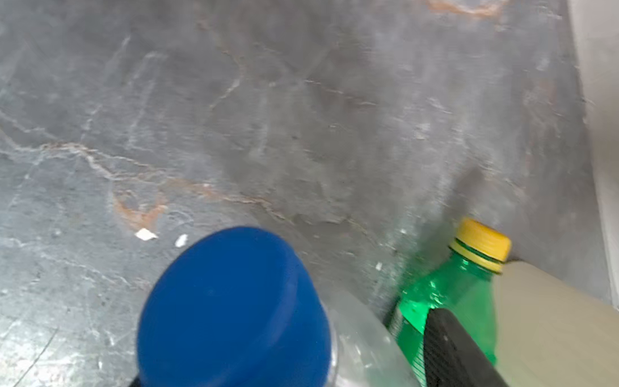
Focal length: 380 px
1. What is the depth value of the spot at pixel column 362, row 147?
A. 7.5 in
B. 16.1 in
A
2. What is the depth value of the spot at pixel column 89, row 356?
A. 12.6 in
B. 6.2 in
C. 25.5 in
B
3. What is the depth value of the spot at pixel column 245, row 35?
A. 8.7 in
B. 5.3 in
B
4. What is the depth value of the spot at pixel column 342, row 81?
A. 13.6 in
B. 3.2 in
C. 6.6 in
C
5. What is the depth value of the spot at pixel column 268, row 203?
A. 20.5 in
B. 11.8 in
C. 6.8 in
C
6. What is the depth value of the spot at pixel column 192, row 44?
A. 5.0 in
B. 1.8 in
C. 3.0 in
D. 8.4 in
A
